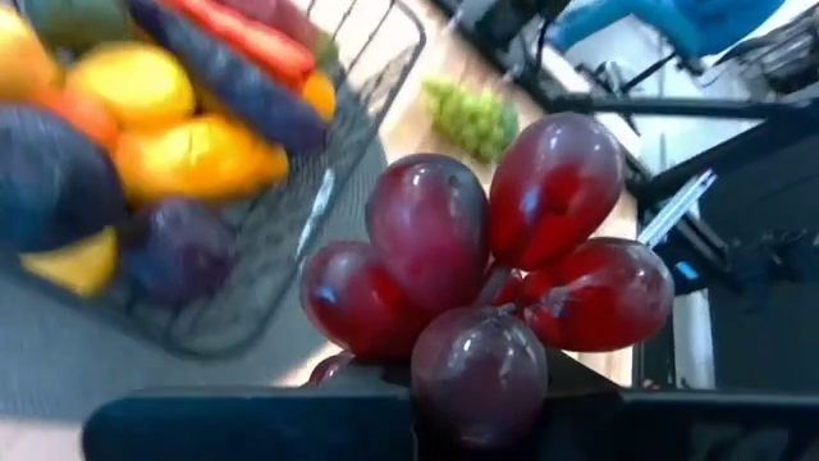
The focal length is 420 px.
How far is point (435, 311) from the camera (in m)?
0.081
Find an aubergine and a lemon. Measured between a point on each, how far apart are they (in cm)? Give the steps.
Aubergine: at (260, 101), depth ≈ 26.0 cm
Lemon: at (78, 266), depth ≈ 20.9 cm
Offset in the image plane ≈ 12.4 cm
Depth offset = 26.0 - 20.9 = 5.1 cm
Total distance = √(offset in the image plane² + depth offset²) = √(12.4² + 5.1²) = 13.4 cm
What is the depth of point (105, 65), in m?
0.228
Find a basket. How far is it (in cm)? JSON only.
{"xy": [211, 328], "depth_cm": 26.6}
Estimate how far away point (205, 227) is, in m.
0.235
